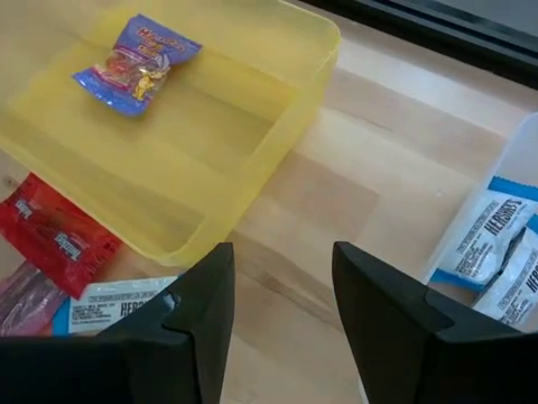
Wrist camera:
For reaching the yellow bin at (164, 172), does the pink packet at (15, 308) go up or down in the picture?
up

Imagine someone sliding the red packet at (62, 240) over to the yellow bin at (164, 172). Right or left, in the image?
right

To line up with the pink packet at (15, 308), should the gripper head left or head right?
left

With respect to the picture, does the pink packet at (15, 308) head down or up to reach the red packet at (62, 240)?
up

